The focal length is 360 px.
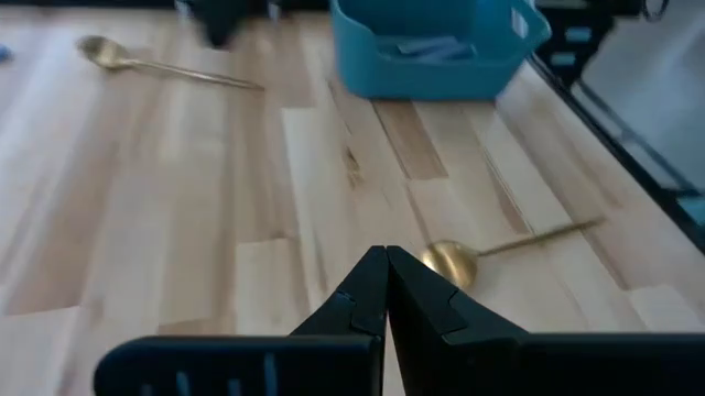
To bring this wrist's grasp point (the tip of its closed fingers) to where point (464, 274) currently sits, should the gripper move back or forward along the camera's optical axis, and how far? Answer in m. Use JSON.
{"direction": "forward", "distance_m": 0.131}

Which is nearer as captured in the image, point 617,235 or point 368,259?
point 368,259

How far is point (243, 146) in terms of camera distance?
0.983 feet

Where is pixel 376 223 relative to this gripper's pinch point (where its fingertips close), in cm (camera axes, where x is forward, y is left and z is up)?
(15.6, -0.6, 0.2)

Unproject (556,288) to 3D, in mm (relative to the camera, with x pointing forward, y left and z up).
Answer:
(248, -141, -61)

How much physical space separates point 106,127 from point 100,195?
76 millimetres

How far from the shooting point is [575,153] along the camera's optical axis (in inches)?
13.51

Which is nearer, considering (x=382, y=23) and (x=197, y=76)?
(x=197, y=76)

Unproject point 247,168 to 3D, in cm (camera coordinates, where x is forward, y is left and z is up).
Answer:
(28.5, 8.6, 2.6)

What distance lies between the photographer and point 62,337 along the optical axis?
19.3 centimetres

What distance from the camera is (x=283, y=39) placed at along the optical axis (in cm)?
41.6

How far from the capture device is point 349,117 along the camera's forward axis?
339 mm

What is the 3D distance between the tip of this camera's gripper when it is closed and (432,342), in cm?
4.7

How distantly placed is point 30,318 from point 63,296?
1.7 cm

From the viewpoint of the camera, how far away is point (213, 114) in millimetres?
320

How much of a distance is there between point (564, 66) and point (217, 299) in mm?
648

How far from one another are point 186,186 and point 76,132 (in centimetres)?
11.3

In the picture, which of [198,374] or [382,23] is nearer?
[198,374]

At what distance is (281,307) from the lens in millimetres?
218

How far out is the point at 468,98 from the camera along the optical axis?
0.37 meters

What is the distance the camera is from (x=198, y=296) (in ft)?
0.71

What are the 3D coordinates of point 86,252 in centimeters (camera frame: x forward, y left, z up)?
(22.6, 17.2, -3.3)

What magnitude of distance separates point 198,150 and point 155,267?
0.11m

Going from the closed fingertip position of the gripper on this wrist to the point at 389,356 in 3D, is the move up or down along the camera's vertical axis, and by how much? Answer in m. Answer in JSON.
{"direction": "down", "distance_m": 0.072}

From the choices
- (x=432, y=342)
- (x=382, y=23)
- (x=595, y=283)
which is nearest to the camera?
(x=432, y=342)

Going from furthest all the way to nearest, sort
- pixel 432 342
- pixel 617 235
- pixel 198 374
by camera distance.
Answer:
pixel 617 235 > pixel 432 342 > pixel 198 374

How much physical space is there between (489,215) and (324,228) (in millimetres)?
132
